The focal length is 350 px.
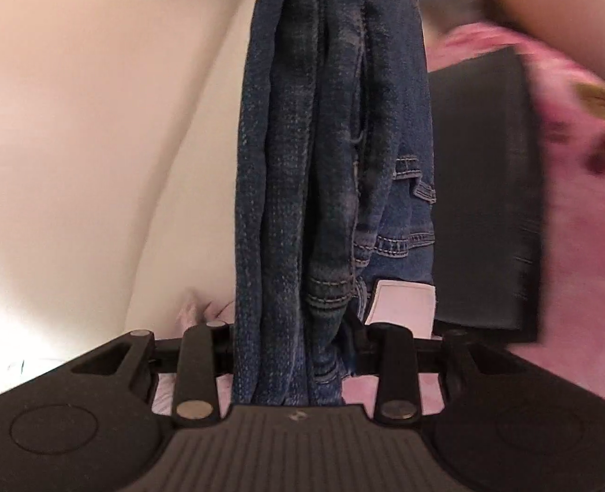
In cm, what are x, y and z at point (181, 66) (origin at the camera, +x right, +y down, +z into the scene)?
(-23.8, -35.0, 59.0)

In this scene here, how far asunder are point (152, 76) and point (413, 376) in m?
0.713

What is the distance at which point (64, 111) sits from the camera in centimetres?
58.8

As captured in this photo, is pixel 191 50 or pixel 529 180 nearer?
pixel 529 180

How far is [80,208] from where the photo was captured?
784 mm

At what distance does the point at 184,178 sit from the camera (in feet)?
2.082

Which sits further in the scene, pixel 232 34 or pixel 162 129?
pixel 162 129

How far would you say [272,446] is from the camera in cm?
5.4

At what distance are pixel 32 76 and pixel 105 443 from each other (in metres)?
0.804

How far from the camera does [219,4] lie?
51.2 centimetres

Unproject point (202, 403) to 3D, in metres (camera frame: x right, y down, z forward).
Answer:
(-0.021, 0.033, 0.066)

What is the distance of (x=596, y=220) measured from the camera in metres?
0.257

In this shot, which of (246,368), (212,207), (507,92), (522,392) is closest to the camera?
(522,392)

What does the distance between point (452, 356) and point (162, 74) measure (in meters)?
0.705

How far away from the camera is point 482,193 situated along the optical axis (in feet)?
0.999

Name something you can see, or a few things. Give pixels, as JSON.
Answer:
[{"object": "jeans", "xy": [327, 152]}]

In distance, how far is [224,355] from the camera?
101mm

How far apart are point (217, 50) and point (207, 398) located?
0.670 metres
